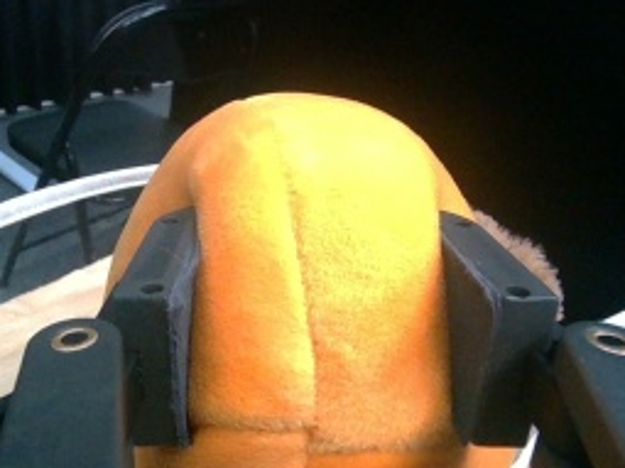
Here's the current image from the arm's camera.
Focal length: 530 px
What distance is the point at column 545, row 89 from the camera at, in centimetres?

112.9 cm.

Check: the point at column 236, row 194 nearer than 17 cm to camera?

Yep.

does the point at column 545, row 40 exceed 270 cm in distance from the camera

Nope.

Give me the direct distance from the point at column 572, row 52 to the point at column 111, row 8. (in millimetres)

1855 mm.

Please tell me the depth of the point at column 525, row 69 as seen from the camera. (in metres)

1.131 m.

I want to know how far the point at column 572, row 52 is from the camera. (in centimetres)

108.0 cm.

